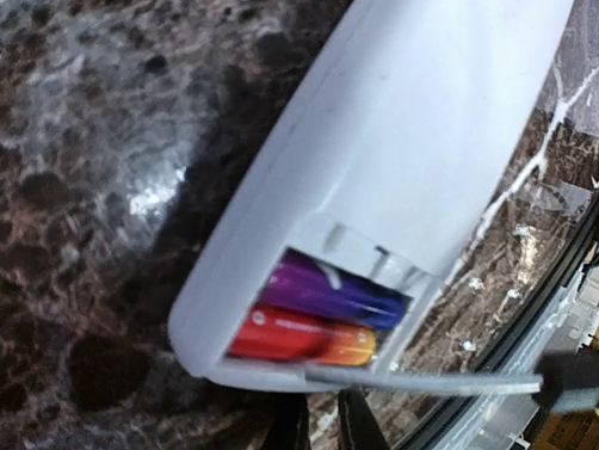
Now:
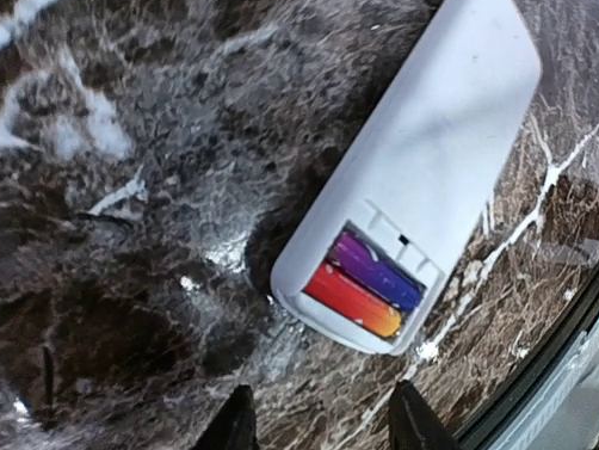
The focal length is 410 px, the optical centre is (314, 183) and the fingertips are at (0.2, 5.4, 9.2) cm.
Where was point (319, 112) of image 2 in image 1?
out of view
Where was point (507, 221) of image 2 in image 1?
[512, 164]
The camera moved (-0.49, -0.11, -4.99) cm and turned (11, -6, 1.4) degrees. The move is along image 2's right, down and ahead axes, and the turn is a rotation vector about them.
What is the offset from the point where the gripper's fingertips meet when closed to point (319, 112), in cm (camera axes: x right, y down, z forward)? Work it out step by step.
In image 1: out of view, so can't triangulate
Depth ~ 11.1 cm
Right of the camera = (x - centre x) * depth / focal length = (319 - 314) * 11.1 / 410 = 0.1 cm
Down from the camera = (y - centre y) * depth / focal length = (112 - 183) * 11.1 / 410 = -1.9 cm
Offset = (right, down, depth) - fingertips = (0.1, -1.9, 11.1) - (0.2, 5.4, 9.2) = (-0.1, -7.3, 1.9) cm
Is that point where the fingertips would close? no
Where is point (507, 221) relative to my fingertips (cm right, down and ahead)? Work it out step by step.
In image 1: (512, 164)
Lens distortion: significant, but it mostly cancels in the depth
Without the rotation = (512, 164) rotated by (-11, 6, -1.4) degrees = (571, 239)
Shift in x = 571 - 507 = 64 px
Pixels from centre = 571 - 314 = 257 px
Depth = (focal length * move right - pixels from centre * move ahead) / shift = (410 * (-0.49) - 257 * (-4.99)) / 64 = (-200.9 - (-1282.43)) / 64 = 1081.53 / 64 = 16.9 cm
Right of the camera ~ 8.7 cm
Down from the camera ~ 1.7 cm
Offset = (right, down, depth) - fingertips = (8.7, 1.7, 16.9) - (0.2, 5.4, 9.2) = (8.5, -3.7, 7.7) cm
Is that point where the fingertips would close? no
